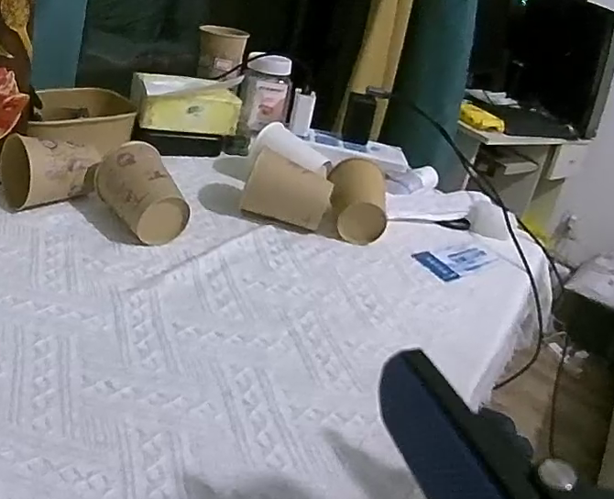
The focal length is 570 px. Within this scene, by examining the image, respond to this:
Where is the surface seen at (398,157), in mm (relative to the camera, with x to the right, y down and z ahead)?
(137, -130, 816)

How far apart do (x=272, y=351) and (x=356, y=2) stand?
3.310 ft

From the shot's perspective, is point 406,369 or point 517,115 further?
point 517,115

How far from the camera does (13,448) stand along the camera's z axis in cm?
27.3

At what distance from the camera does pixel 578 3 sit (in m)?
1.682

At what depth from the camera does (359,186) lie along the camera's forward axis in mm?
597

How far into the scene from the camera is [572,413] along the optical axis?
1.668 m

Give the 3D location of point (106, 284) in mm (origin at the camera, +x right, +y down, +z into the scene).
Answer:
(-160, 30, 434)

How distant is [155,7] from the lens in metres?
1.409

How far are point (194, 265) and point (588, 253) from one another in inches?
82.72

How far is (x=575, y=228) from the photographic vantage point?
2144 mm

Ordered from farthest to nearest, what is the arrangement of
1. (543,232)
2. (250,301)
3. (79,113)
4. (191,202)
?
(543,232) → (79,113) → (191,202) → (250,301)

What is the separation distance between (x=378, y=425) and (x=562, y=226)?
206.6cm

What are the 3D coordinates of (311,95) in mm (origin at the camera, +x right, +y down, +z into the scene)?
(11, -211, 768)

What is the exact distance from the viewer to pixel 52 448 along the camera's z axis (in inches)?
11.17

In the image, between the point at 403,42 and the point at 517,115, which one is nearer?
the point at 403,42

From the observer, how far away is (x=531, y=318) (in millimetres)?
671

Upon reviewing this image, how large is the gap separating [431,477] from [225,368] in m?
0.306

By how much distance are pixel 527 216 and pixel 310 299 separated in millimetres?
1623

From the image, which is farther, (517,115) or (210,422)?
(517,115)

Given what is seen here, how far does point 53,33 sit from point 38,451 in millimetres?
519

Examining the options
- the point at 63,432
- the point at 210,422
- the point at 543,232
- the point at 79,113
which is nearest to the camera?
the point at 63,432

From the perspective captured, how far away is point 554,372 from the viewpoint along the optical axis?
72.56 inches
